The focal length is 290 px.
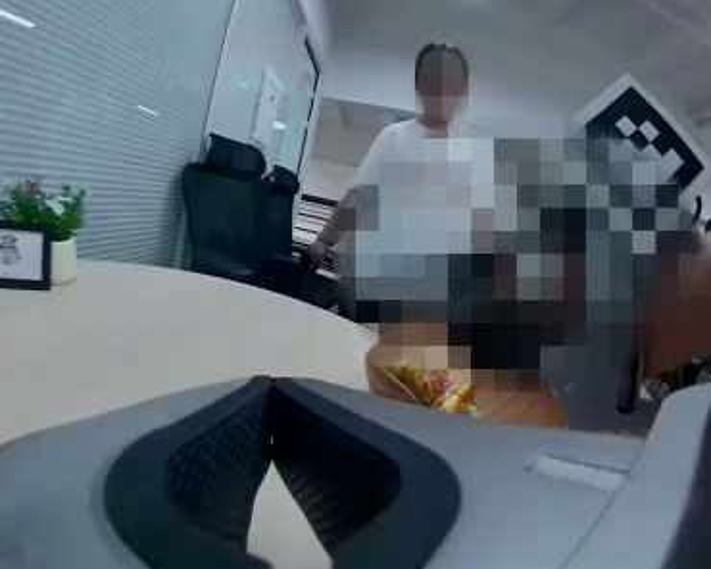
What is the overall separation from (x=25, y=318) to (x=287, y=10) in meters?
2.122

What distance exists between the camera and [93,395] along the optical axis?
0.204m

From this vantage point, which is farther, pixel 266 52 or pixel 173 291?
pixel 266 52

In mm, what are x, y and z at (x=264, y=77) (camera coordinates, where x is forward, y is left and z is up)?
(1336, 456, 1175)

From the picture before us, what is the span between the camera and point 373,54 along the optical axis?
8.296ft

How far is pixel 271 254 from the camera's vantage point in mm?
1557

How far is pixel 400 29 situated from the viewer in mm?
2445

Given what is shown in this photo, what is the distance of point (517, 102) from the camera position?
263.5cm

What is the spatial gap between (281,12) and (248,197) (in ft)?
4.020

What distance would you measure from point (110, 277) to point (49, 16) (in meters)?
0.612

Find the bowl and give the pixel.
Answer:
(521, 408)

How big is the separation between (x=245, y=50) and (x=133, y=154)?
0.864 metres

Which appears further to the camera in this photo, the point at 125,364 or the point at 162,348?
the point at 162,348

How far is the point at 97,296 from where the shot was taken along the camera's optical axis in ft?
1.153

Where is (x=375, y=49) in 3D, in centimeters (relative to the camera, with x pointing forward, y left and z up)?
(250.9, -36.0, 239.3)

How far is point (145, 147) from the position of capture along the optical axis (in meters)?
0.679

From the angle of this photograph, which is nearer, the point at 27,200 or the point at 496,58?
the point at 27,200

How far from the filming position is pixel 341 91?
8.652 ft
